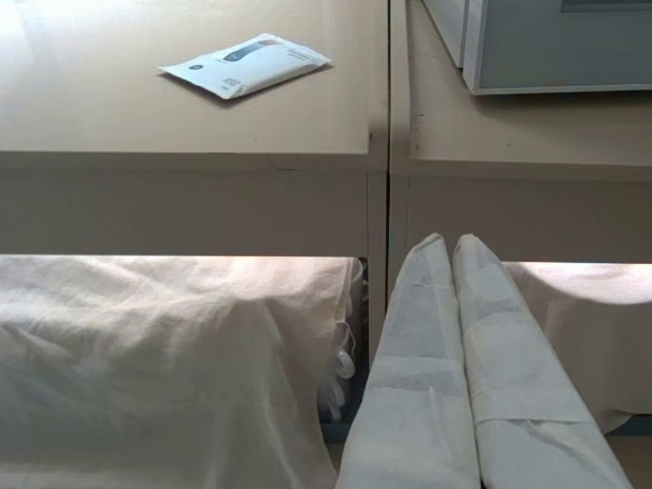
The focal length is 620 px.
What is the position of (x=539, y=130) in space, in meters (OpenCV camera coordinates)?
(0.174, -0.093, 0.502)

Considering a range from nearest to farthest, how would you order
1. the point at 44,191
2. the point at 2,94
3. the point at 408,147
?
1. the point at 408,147
2. the point at 44,191
3. the point at 2,94

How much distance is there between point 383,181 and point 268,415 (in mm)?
401

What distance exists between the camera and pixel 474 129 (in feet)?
1.660

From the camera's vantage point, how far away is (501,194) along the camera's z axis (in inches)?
19.10

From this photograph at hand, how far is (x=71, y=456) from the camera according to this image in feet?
2.763

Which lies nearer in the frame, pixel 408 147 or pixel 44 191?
pixel 408 147

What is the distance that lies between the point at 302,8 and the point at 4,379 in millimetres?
584

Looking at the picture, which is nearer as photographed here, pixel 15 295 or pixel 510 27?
pixel 510 27

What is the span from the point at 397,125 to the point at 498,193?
9.8 cm

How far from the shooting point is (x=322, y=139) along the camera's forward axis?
1.613 ft

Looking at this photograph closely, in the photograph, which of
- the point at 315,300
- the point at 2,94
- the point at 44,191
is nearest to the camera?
the point at 44,191

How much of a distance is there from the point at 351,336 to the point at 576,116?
406 mm

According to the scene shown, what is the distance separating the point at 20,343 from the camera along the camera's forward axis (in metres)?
0.813

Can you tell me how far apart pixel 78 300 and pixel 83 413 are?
0.468ft

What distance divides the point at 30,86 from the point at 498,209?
414 mm

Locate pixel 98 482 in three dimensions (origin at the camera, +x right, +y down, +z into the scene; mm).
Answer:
(-292, 311, 830)

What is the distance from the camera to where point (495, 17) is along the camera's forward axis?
493 millimetres

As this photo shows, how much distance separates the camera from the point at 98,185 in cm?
51.0

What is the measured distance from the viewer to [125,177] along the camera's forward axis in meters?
0.502

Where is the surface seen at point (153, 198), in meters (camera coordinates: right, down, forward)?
(-0.132, -0.034, 0.514)

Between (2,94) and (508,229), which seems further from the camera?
(2,94)

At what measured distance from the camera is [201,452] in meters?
0.806
